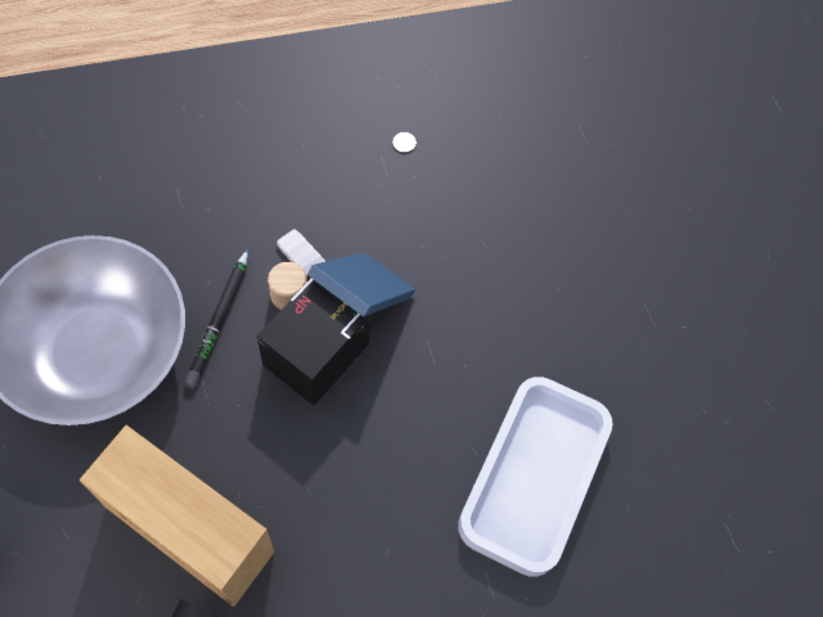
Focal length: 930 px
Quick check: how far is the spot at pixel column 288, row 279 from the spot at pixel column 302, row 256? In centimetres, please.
about 3.9 cm

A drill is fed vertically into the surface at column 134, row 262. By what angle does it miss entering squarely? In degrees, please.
about 59°

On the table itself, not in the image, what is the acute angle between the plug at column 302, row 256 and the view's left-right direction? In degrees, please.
about 49°

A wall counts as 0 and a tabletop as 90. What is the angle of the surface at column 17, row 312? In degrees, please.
about 39°

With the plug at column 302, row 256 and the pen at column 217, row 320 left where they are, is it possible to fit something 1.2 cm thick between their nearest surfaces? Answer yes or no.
yes

